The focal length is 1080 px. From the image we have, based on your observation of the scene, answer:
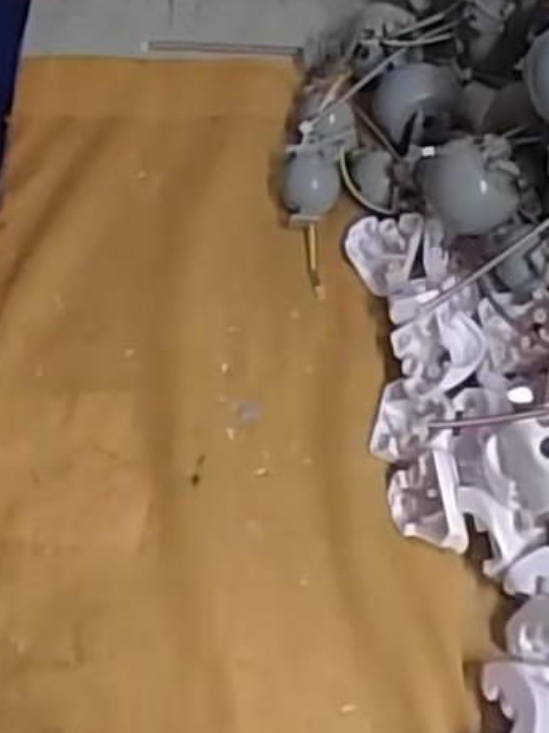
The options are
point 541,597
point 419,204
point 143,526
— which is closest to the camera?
point 541,597

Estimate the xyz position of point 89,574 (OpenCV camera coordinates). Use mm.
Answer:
(-63, 70, 390)

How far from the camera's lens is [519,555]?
36.7cm

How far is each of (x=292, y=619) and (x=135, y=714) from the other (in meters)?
0.058

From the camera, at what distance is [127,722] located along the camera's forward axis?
0.366m

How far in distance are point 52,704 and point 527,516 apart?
16.4 centimetres

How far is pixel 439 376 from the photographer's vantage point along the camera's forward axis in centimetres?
40.0

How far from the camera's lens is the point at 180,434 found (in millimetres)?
413

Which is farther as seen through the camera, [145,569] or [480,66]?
[480,66]

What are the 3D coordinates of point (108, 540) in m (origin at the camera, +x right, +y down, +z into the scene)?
(-0.058, 0.060, 0.397)

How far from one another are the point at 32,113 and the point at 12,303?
10.5cm

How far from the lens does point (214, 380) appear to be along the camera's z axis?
16.64 inches

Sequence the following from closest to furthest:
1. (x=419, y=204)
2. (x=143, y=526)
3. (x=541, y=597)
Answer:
(x=541, y=597)
(x=143, y=526)
(x=419, y=204)

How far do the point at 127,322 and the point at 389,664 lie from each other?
161 millimetres

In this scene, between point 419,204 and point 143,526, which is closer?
point 143,526

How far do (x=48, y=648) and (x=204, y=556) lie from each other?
5.8cm

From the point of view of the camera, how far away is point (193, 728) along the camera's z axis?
0.366 metres

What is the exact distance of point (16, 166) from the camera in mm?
483

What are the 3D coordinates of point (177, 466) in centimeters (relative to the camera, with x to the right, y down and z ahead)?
(-3.5, 3.5, 40.8)

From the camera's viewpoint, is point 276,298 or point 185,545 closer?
point 185,545

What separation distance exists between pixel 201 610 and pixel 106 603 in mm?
32

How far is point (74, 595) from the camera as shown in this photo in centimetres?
38.6

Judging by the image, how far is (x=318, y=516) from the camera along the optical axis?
1.310 feet
